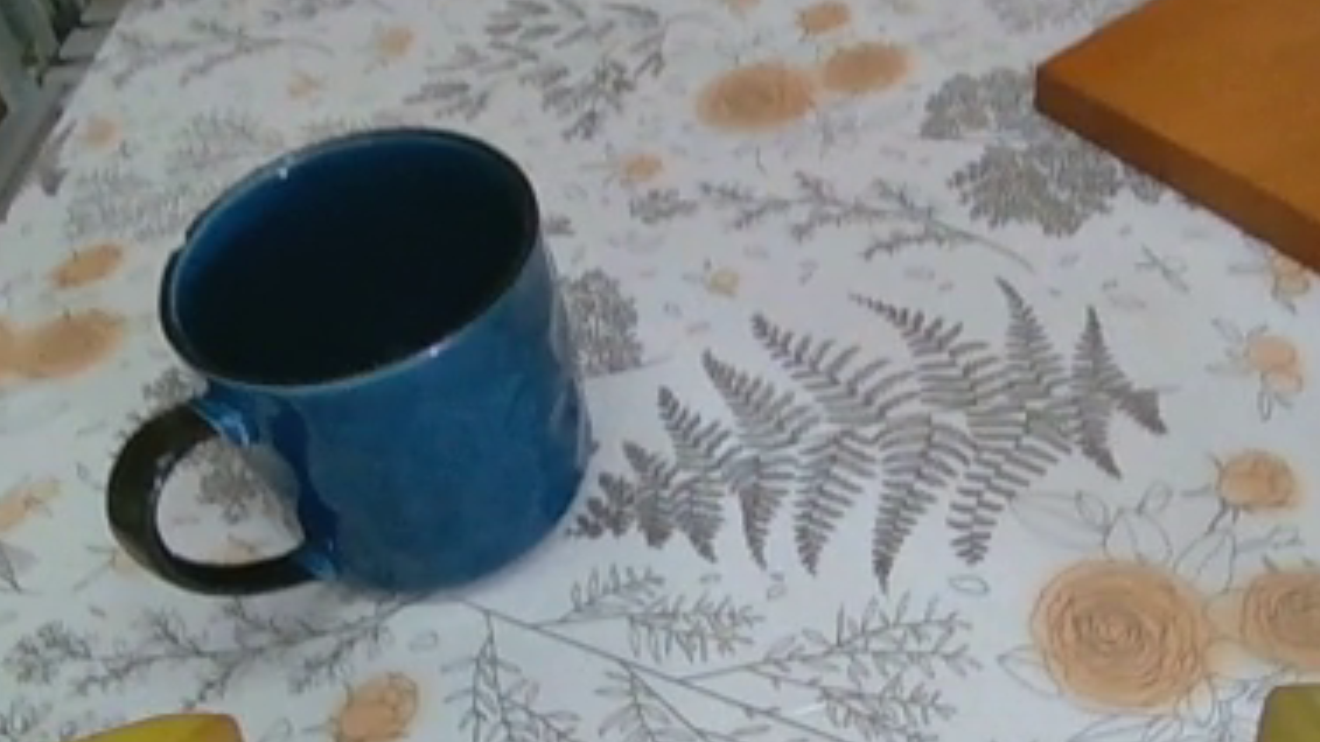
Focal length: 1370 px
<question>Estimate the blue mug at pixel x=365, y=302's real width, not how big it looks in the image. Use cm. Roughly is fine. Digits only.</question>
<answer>9</answer>
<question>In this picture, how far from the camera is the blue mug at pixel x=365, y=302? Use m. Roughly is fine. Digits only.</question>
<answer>0.36</answer>
